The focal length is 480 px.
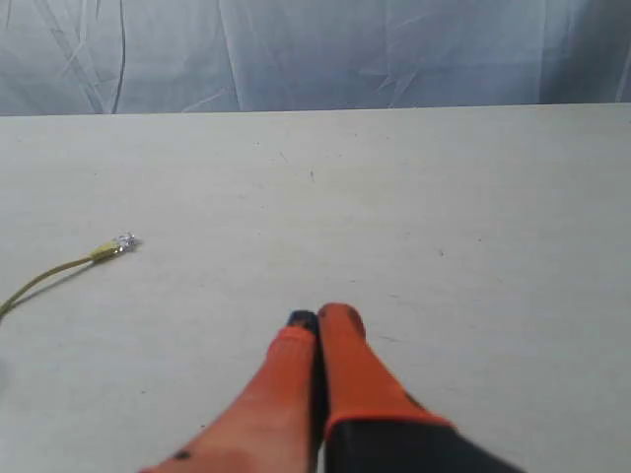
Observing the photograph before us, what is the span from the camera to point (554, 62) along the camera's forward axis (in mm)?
695

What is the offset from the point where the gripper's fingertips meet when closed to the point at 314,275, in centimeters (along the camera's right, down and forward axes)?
(-0.2, 1.4, 27.5)

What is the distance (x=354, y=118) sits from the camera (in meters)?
0.645

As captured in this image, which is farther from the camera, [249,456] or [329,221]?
[329,221]

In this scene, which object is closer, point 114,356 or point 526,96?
point 114,356

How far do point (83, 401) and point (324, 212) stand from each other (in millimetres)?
253

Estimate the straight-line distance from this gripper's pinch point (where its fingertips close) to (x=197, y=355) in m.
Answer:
0.239

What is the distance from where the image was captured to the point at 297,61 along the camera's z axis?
29.97 inches

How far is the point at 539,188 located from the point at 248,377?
0.331 metres

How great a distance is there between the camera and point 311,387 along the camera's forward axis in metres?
0.087

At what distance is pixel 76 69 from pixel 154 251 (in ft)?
1.841

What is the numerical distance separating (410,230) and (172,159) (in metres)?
0.310

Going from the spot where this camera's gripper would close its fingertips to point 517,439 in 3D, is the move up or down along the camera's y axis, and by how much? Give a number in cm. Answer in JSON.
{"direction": "down", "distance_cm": 8.9}

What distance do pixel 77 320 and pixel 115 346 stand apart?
0.047 m

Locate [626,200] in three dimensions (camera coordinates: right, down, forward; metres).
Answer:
(0.285, -0.015, 0.448)

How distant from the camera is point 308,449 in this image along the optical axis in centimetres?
6.7

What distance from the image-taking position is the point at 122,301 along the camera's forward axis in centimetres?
38.6

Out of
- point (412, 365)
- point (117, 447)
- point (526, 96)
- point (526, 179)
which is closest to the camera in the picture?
point (117, 447)

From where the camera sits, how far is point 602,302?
34.9 cm

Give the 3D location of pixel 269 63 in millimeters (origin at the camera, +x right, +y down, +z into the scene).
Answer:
(-71, -242, 771)

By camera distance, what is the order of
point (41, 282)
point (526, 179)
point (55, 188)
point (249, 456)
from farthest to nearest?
point (55, 188) → point (526, 179) → point (41, 282) → point (249, 456)

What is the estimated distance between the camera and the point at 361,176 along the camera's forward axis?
519mm

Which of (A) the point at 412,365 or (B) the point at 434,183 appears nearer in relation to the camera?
(A) the point at 412,365

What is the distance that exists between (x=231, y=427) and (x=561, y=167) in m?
0.514

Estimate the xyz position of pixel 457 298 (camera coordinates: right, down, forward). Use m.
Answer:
(0.107, 0.061, 0.362)

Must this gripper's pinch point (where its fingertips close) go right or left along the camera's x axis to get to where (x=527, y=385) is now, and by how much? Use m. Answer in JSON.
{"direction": "right", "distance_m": 0.128}

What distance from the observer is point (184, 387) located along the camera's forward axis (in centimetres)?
31.5
